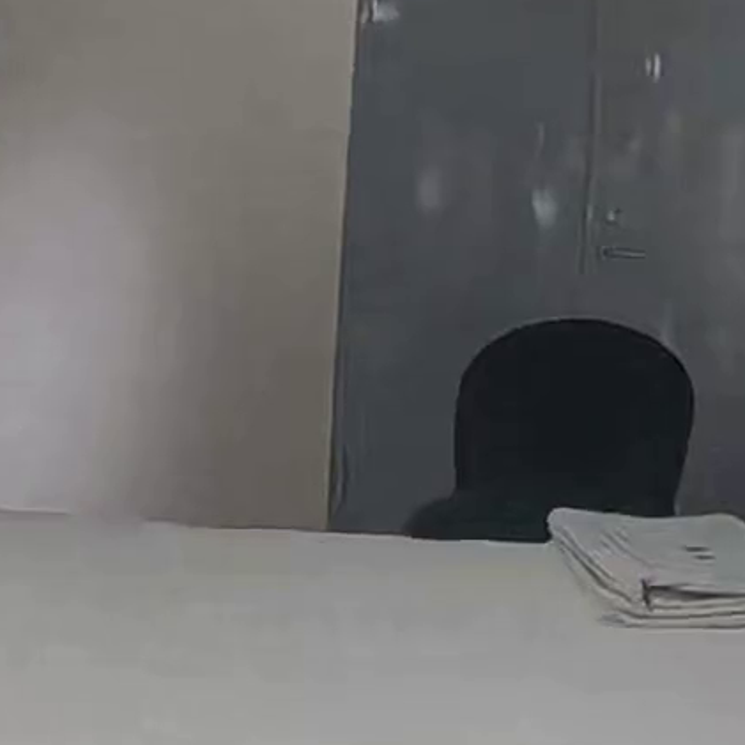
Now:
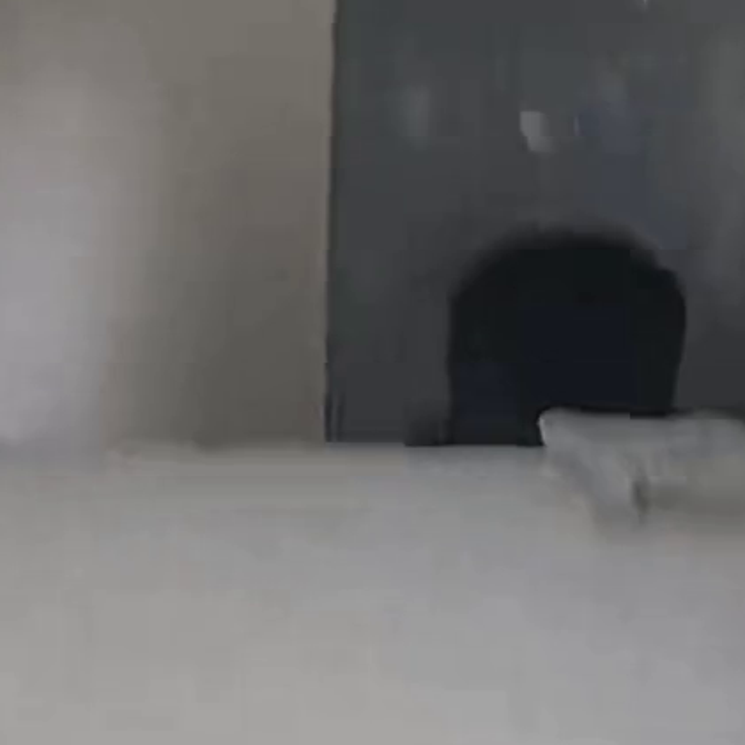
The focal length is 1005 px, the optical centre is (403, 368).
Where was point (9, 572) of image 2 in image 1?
[22, 648]
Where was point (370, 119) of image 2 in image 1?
[385, 200]
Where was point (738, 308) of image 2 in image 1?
[744, 393]
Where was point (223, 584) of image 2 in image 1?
[236, 670]
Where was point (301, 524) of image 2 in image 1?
[312, 611]
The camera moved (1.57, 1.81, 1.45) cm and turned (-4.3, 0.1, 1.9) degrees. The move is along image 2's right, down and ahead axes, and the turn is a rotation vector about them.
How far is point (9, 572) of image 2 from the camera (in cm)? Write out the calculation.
Same point in image 1: (22, 648)
Lens distortion: too large to triangulate
Estimated depth ≈ 87.8 cm
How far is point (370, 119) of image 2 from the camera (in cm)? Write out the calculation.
Same point in image 1: (385, 200)
Lens distortion: small
Corrected for the turn = (385, 200) rotated by (4.3, -0.1, -1.9) degrees = (376, 122)
Parallax in x = 376 − 370 = 6 px, too small to triangulate
Estimated depth ≈ 284.2 cm
